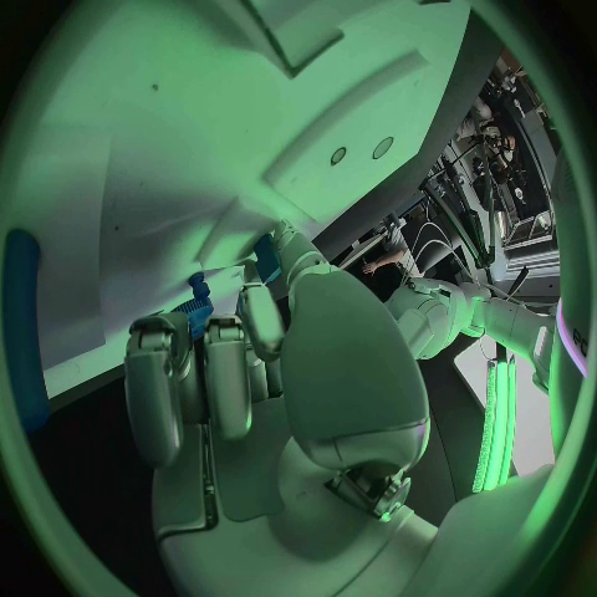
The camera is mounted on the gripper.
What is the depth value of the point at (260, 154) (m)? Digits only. 0.07
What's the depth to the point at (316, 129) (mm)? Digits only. 68
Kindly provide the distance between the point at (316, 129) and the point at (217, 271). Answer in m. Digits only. 0.12
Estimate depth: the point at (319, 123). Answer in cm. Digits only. 7
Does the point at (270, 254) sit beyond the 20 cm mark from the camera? No
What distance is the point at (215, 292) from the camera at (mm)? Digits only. 179
